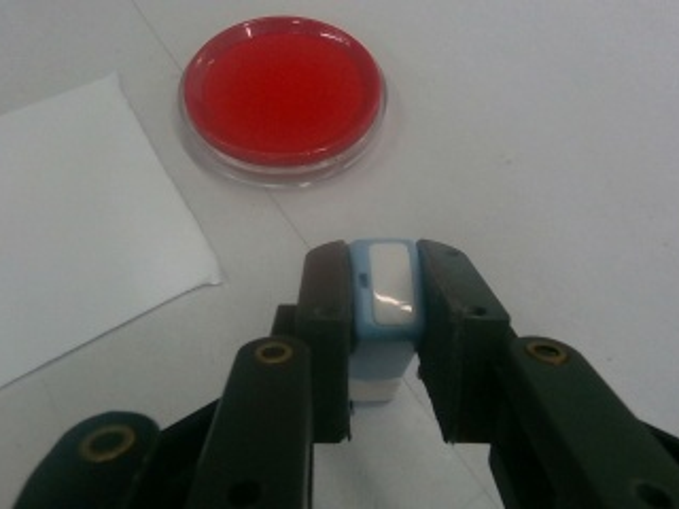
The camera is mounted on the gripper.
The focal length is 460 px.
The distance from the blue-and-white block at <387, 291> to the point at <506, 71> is sixteen centimetres.
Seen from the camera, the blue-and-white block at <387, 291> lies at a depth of nine centimetres.
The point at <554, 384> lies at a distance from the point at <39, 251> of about seventeen centimetres.
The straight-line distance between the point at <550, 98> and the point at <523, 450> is eighteen centimetres.
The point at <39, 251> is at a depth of sixteen centimetres.
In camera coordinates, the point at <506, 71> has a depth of twenty-one centimetres.
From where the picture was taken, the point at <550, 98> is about twenty centimetres away.
